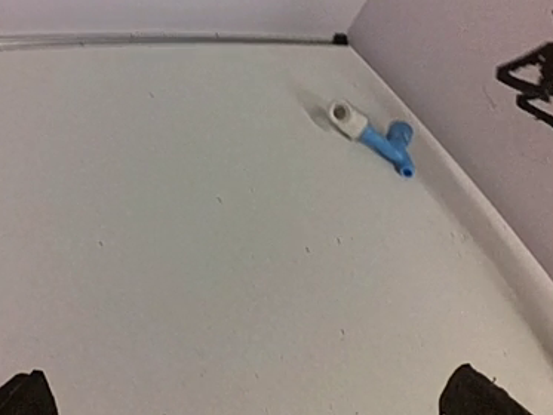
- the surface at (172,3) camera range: 26 in
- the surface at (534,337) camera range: 24 in
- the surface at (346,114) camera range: 28 in
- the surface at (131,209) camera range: 18 in
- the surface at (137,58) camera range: 24 in
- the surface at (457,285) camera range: 24 in
